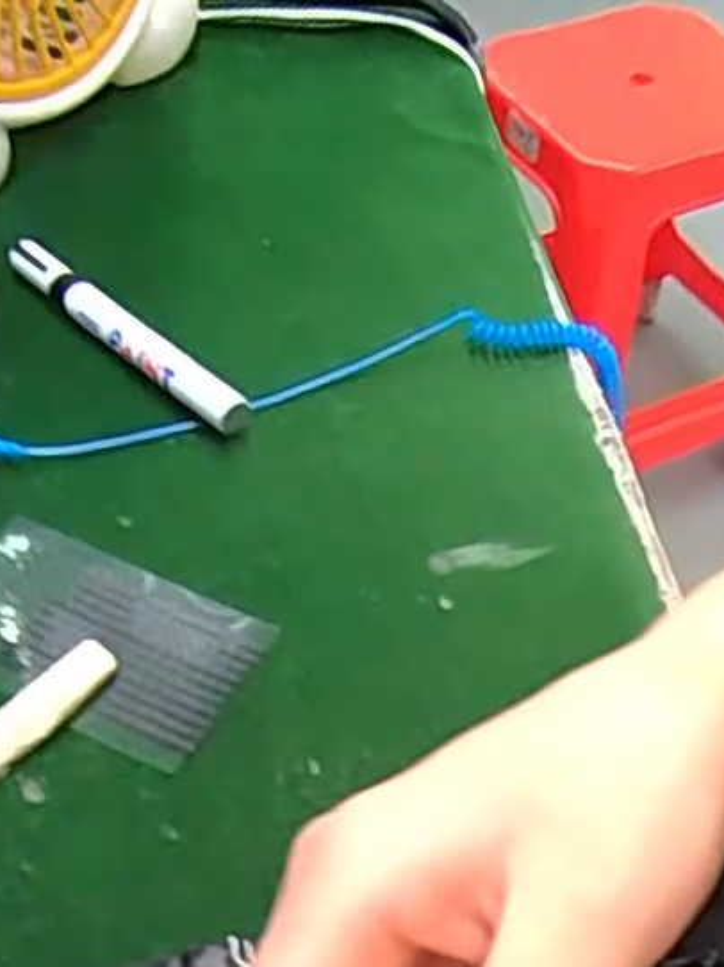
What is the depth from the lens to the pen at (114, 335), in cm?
48.4
